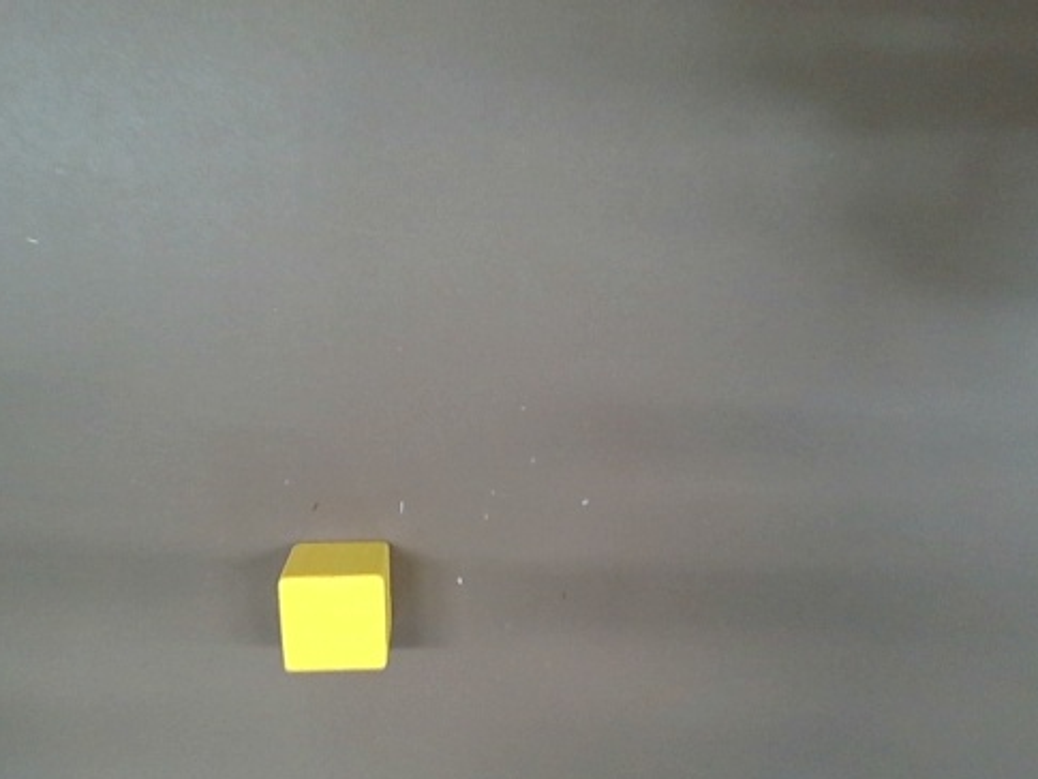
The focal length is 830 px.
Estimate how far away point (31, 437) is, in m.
0.41
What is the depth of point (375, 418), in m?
0.41
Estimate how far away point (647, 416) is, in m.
0.41
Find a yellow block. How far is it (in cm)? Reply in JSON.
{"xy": [334, 583], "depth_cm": 38.7}
